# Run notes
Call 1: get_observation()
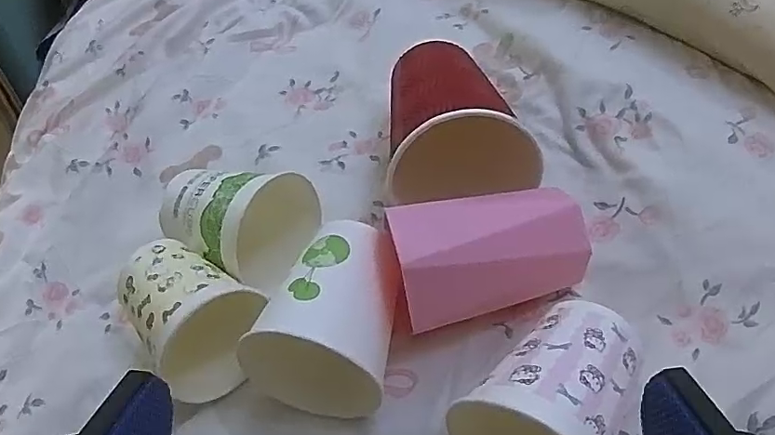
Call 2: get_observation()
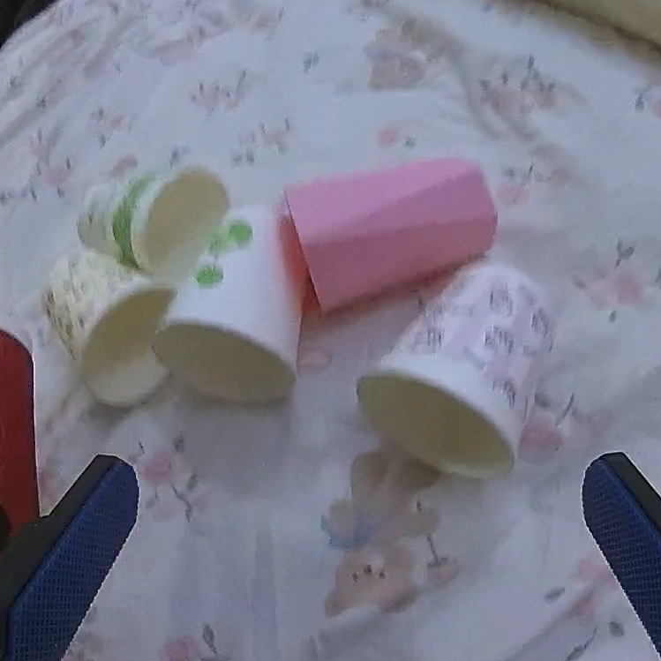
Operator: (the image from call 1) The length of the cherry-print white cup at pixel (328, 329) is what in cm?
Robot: 9.7
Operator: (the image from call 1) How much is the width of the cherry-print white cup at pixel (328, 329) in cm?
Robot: 6.0
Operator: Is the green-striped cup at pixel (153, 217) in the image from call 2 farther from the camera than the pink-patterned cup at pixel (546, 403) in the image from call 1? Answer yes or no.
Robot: Yes.
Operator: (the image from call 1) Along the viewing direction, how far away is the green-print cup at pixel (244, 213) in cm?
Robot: 29.3
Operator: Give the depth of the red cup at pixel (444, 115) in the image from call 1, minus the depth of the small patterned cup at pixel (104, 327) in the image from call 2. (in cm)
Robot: 4.7
